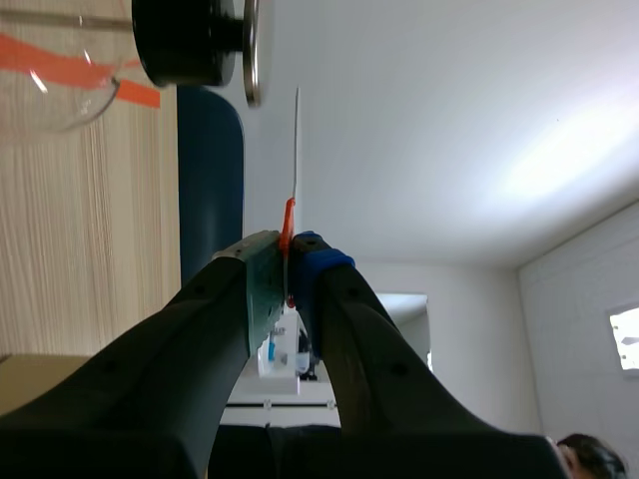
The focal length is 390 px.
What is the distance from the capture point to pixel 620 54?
1193mm

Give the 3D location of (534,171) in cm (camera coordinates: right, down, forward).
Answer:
(94.9, -30.0, 175.7)

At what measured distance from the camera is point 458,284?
2.827 metres

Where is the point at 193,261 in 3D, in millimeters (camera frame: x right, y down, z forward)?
(-205, 38, 605)

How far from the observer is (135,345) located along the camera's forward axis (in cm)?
6.8

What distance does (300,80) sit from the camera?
132.0 cm

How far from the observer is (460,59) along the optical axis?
4.022ft

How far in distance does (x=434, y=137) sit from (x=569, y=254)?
4.637 ft

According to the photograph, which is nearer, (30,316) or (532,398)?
(30,316)

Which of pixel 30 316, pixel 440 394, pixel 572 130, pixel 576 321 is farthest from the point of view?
pixel 576 321

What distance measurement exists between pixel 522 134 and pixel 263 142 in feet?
3.436

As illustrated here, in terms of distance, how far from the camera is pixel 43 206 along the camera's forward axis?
253 millimetres

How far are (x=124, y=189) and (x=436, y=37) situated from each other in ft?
3.595

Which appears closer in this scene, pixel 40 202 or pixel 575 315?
pixel 40 202

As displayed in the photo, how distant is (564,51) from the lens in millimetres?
1187

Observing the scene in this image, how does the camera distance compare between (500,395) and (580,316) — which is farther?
(500,395)

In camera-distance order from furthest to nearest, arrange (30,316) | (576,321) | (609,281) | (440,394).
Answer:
1. (576,321)
2. (609,281)
3. (30,316)
4. (440,394)

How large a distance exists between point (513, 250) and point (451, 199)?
2.859 feet

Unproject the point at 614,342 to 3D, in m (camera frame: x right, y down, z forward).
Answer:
(1.514, 0.554, 2.017)

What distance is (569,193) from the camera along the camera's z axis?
6.269ft

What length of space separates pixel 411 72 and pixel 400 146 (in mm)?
391

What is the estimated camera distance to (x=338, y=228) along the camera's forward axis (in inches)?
93.26

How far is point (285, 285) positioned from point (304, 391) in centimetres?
232.9
